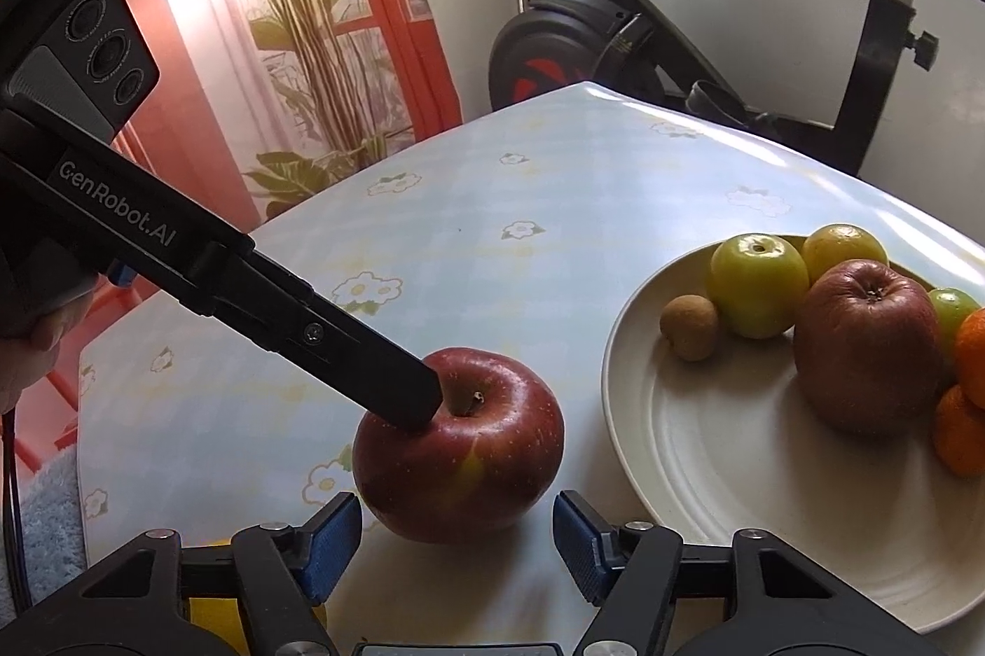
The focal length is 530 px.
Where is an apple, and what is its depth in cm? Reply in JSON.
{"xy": [455, 482], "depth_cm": 12.5}
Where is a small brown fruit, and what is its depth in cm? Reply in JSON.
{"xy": [689, 320], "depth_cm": 20.2}
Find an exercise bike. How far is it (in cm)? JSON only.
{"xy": [588, 23], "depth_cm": 75.2}
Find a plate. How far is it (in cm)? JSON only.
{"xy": [720, 444], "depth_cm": 18.4}
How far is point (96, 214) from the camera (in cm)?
8.8
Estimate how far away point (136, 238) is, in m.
0.092
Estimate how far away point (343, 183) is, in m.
0.443
